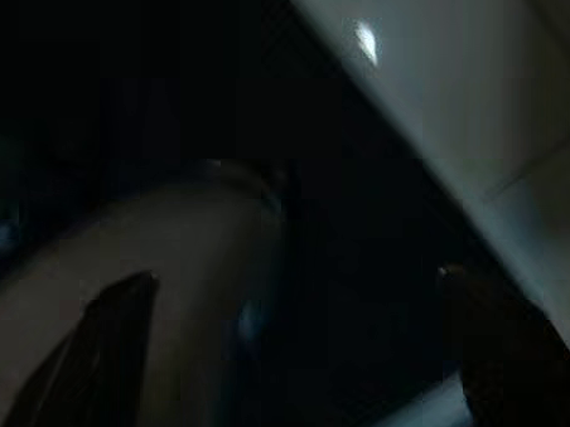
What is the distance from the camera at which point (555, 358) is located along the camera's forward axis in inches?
3.07

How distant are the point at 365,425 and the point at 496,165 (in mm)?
376

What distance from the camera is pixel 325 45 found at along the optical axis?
608mm

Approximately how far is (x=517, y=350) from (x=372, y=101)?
0.568 m

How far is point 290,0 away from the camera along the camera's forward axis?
0.602 m

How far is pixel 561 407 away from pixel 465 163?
0.586 meters

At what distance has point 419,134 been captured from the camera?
24.25 inches

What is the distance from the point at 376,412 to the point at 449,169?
13.06 inches

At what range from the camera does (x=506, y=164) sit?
2.042 feet

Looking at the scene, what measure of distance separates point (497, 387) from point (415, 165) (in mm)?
569

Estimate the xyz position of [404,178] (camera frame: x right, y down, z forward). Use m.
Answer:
(0.147, -0.043, 0.639)

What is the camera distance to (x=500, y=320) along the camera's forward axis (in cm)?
8.7

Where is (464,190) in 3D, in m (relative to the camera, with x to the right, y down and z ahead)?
(0.217, -0.027, 0.629)

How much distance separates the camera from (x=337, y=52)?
608mm

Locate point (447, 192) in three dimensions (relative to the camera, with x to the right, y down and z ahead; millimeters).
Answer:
(198, -26, 635)

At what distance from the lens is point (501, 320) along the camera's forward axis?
0.087m

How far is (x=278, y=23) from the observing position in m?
0.613
